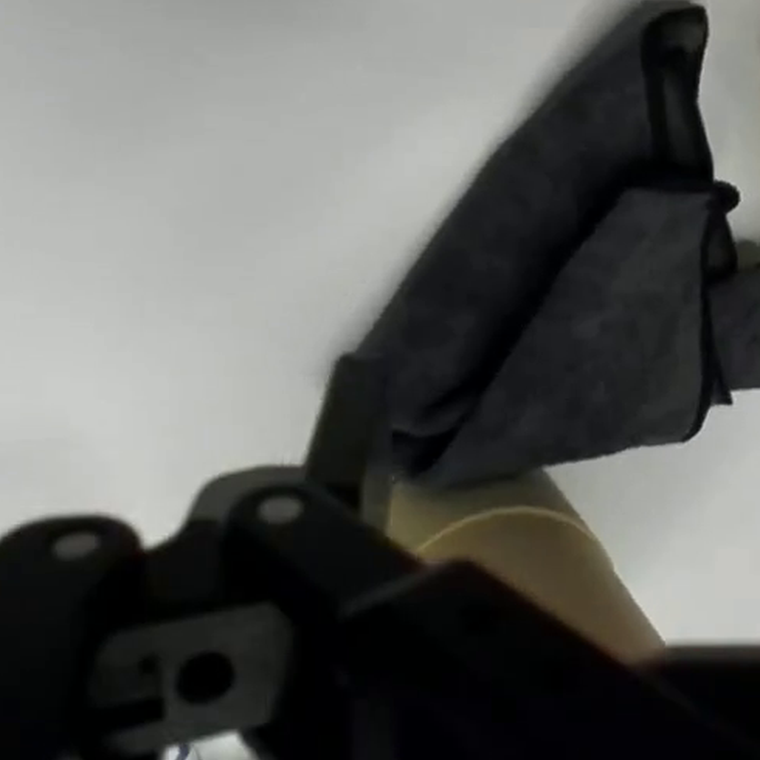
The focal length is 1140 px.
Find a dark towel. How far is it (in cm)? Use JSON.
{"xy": [573, 328], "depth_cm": 39.5}
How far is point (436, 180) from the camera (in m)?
0.407
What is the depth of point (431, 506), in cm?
41.5
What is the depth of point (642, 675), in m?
0.086
